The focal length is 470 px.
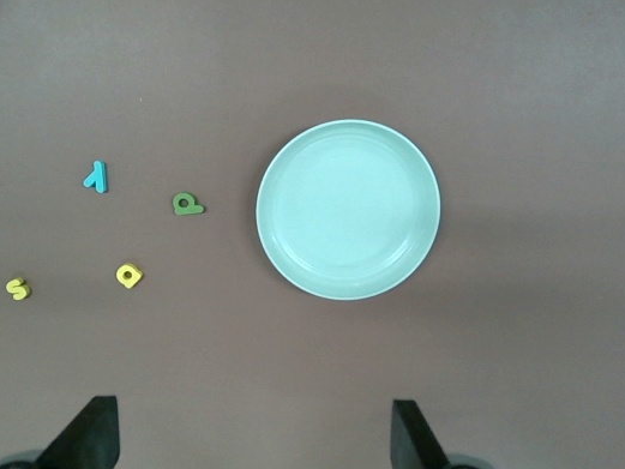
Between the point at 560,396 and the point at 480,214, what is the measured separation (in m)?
0.27

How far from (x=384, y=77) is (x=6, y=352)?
0.56 metres

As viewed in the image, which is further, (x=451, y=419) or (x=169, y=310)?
(x=451, y=419)

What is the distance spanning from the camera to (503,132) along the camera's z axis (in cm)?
51.3

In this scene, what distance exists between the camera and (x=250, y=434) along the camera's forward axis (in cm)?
59.7

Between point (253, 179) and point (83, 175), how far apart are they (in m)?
0.19

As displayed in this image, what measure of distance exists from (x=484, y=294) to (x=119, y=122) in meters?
0.46

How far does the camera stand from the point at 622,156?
52.6cm

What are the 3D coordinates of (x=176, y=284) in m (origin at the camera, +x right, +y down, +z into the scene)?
(-0.161, 0.060, 0.542)

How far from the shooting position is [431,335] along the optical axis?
571mm

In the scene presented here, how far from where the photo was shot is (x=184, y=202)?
0.52m

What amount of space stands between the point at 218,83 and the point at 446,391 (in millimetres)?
459

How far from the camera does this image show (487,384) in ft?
1.93

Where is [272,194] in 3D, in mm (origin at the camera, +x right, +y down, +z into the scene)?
(-44, -43, 508)

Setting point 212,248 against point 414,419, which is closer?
point 414,419

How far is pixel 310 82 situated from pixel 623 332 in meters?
0.48

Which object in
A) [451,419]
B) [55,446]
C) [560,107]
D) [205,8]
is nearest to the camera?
[55,446]

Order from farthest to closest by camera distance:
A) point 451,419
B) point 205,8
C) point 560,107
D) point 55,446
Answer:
point 451,419
point 560,107
point 205,8
point 55,446

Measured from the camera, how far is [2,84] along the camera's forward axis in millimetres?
478

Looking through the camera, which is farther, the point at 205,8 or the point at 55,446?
the point at 205,8

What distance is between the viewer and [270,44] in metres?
0.48

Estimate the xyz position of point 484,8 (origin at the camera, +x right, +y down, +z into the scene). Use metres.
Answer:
(0.174, -0.230, 0.482)

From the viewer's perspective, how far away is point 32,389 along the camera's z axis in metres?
0.57
